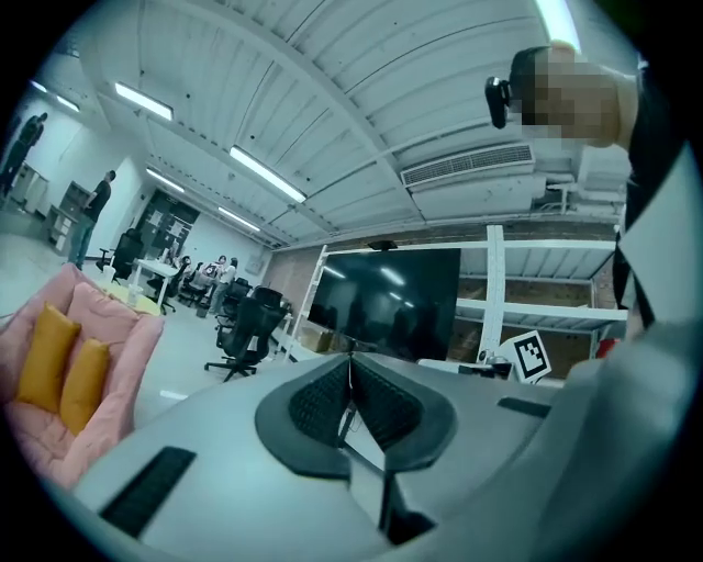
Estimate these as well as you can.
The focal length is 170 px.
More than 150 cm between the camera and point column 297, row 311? yes
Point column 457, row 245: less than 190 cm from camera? yes
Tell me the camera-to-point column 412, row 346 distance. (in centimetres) 85.0 cm
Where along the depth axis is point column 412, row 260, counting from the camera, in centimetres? 105.2 cm
